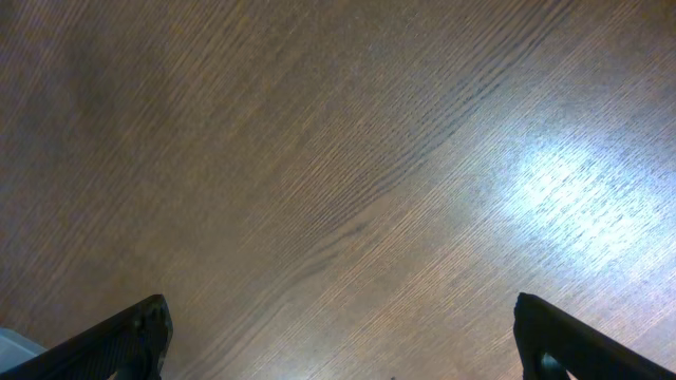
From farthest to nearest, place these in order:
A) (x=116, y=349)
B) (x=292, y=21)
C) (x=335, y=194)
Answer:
(x=335, y=194), (x=292, y=21), (x=116, y=349)

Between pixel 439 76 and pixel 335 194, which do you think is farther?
pixel 335 194

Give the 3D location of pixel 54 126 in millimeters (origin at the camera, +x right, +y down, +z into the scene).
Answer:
(-226, -50, 273)

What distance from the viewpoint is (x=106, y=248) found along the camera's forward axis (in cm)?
30.2

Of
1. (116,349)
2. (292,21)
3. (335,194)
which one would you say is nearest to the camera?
(116,349)

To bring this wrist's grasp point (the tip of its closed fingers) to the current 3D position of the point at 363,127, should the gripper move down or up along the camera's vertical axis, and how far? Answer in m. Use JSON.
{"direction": "up", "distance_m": 0.084}

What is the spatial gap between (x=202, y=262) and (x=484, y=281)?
25.5cm

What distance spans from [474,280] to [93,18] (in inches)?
14.78

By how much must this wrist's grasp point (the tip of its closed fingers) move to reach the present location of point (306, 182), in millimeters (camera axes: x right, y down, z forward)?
(-23, -40, 191)

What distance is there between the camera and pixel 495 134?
0.899 ft

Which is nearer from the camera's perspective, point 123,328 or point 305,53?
point 123,328

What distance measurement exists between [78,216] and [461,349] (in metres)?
0.37

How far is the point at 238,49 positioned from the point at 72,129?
0.15 meters

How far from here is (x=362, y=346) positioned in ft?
1.08

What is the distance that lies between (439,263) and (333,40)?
207 millimetres

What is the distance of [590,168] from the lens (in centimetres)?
28.1

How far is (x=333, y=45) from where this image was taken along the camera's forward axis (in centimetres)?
25.6

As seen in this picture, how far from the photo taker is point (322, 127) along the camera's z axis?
0.27m

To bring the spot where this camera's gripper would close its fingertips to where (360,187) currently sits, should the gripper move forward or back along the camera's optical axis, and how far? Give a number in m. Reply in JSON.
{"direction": "forward", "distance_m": 0.192}

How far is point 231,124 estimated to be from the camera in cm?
27.2

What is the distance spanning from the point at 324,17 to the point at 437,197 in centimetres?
16.8

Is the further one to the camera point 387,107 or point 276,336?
point 276,336

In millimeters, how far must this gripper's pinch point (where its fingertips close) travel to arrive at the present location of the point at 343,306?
236

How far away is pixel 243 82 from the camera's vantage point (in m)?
0.26

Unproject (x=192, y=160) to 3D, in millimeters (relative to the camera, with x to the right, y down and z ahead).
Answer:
(-117, -23, 281)

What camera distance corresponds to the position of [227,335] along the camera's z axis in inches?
12.88

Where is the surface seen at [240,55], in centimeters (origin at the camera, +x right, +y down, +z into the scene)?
(-7.2, -10.1, 25.8)
